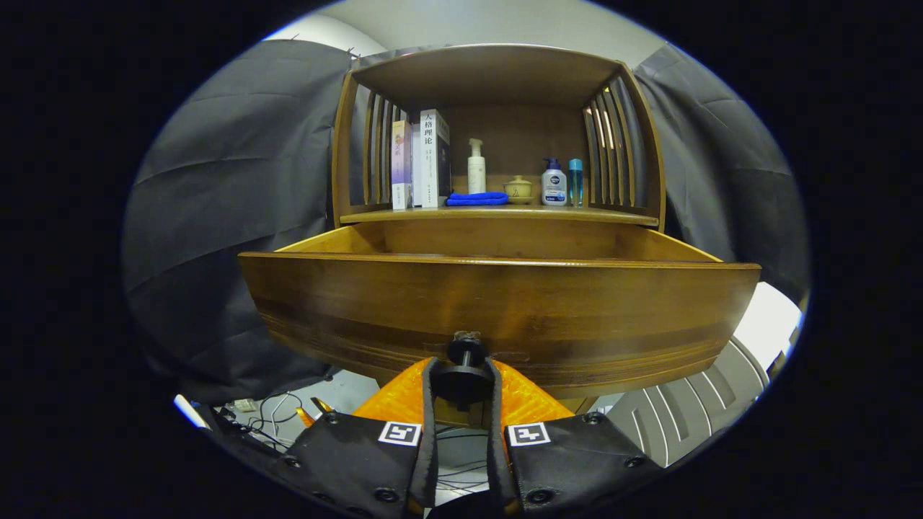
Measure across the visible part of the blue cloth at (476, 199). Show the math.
True size ≈ 13.1 cm
Edge pixels: (447, 199), (508, 199)
Size in pixels = 508 − 447 = 61 px
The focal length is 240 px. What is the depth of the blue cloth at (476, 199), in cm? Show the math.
Distance from the camera = focal length × true size ÷ size in pixels = 240 × 13.1 ÷ 61 = 51.5 cm
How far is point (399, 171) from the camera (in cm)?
44.7
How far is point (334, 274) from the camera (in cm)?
15.1
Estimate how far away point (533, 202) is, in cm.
60.7
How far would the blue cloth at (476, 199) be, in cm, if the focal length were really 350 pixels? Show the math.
Distance from the camera = focal length × true size ÷ size in pixels = 350 × 13.1 ÷ 61 = 75.2 cm
